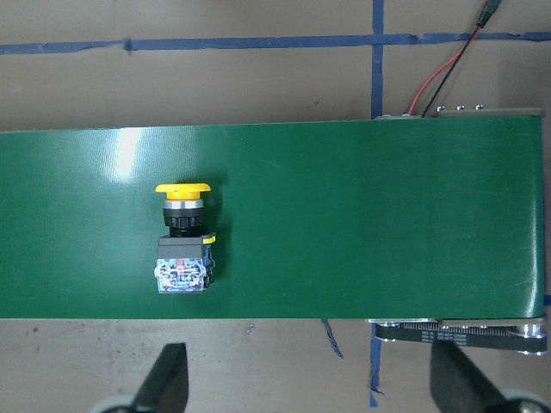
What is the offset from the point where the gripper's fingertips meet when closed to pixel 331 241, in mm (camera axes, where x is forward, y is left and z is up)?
(143, -30, 31)

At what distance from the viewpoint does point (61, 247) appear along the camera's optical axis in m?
0.32

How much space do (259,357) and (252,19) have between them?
31.9cm

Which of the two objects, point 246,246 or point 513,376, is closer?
point 246,246

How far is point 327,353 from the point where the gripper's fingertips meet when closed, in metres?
0.23

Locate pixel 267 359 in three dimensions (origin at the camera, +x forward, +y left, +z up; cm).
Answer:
(38.0, 0.9, -14.5)

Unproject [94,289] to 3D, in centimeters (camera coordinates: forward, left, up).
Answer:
(31.4, 14.4, -6.5)

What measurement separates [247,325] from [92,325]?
6.00 inches

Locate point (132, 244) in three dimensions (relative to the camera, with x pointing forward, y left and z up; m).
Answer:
(0.312, 0.113, -0.030)

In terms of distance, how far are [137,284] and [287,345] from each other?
0.505 feet

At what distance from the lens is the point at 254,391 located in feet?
1.25

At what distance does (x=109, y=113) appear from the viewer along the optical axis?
1.257 feet

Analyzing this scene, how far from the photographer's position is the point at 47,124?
387 millimetres

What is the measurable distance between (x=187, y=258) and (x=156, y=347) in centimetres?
15.2

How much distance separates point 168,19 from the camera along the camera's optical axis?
14.91 inches

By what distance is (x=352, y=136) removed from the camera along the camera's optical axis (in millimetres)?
300

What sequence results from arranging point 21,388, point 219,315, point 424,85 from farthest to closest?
point 21,388 > point 424,85 > point 219,315

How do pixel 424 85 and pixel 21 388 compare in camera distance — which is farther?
pixel 21 388

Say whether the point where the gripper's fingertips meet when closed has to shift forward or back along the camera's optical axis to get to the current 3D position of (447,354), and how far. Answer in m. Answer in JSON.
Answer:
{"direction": "back", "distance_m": 0.028}

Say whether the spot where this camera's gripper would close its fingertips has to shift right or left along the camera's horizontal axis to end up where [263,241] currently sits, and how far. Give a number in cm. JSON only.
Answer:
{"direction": "left", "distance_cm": 2.2}

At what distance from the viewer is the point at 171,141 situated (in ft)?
1.01

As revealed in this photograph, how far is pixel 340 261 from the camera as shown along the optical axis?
0.994 ft

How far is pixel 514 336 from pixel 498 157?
13.4cm

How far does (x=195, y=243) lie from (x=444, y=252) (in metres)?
0.18

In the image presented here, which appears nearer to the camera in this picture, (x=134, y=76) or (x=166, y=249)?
(x=166, y=249)

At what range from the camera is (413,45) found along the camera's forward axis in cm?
36.6

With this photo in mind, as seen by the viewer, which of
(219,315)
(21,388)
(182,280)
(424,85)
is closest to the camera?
(182,280)
